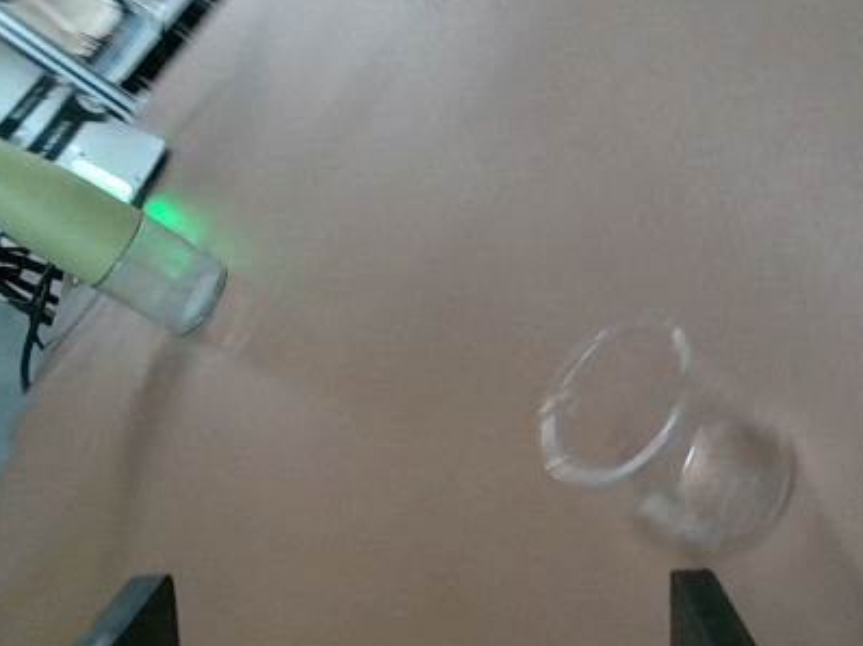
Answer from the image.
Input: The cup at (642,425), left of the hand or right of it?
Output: Pretty sure it's right.
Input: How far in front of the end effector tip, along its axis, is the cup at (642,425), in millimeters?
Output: 129 millimeters more.
